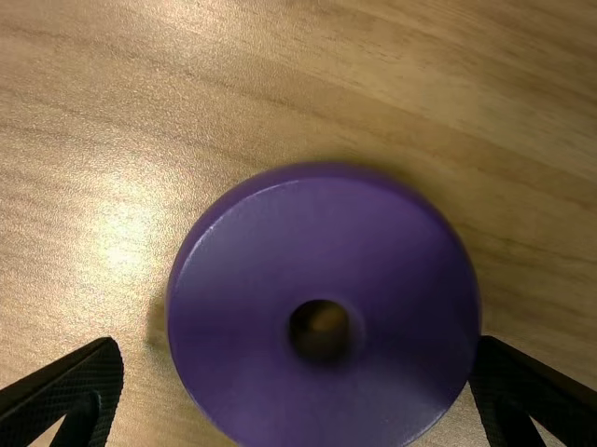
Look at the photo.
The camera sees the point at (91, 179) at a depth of 3.9 in.
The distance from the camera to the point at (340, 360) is 3.3 in.
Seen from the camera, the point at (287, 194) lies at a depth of 3.0 in.
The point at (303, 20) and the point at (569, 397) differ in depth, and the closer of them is the point at (569, 397).
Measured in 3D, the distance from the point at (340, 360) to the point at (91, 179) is 3.2 in.
